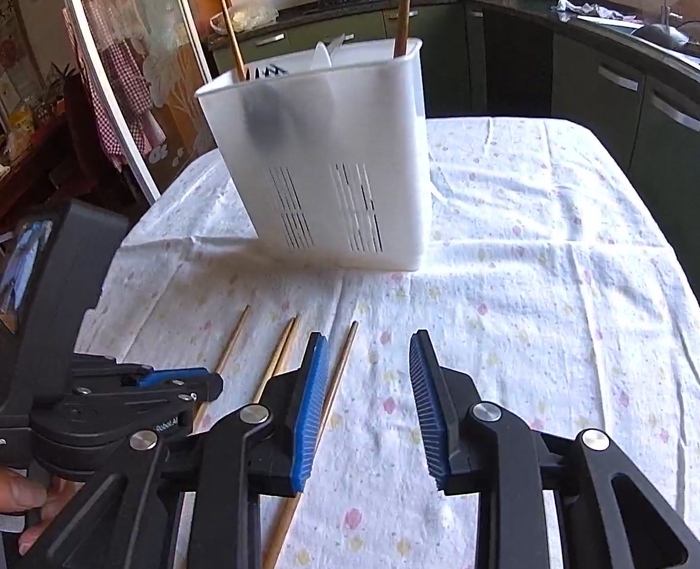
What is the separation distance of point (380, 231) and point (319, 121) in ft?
0.289

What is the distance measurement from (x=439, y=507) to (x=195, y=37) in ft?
6.327

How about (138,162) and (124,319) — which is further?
(138,162)

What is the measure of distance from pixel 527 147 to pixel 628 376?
29.4cm

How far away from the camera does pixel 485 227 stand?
0.944 ft

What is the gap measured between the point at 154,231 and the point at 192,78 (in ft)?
4.613

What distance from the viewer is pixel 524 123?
0.409 m

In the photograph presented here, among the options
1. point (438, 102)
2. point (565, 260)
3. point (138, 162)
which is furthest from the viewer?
point (438, 102)

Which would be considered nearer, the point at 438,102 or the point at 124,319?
the point at 124,319

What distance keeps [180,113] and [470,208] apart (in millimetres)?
1439

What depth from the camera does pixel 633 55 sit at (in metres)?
0.430

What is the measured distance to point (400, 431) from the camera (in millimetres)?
195

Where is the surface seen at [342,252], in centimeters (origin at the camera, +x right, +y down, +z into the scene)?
(-0.6, -2.4, 27.7)

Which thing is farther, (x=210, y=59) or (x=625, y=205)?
(x=210, y=59)

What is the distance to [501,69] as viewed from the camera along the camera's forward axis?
1.162 m

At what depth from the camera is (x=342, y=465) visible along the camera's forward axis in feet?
0.614

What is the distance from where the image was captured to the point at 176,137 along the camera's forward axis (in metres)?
1.275

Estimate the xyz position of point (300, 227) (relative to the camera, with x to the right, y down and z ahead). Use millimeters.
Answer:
(-37, -42, 268)

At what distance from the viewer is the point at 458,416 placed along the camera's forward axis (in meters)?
0.078

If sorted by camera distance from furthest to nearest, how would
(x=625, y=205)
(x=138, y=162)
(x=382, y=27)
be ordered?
(x=382, y=27), (x=138, y=162), (x=625, y=205)

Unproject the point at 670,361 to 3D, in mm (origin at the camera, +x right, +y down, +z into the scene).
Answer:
(210, 56, 169)

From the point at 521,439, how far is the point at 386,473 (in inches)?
5.28

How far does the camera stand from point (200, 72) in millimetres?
1448
